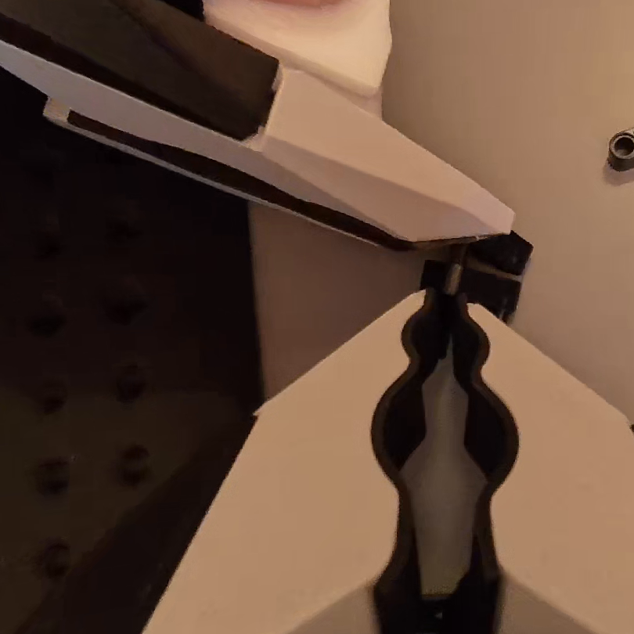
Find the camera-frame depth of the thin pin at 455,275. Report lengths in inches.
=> The camera is 6.1 inches from the thin pin at 455,275.
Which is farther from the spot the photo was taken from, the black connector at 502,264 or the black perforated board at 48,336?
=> My answer is the black perforated board.
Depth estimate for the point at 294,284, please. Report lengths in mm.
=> Roughly 185 millimetres from the viewpoint.
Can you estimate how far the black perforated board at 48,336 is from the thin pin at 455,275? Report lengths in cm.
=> About 11.1 centimetres.
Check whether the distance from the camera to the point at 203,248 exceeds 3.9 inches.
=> Yes.
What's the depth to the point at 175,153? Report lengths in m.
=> 0.152 metres from the camera.
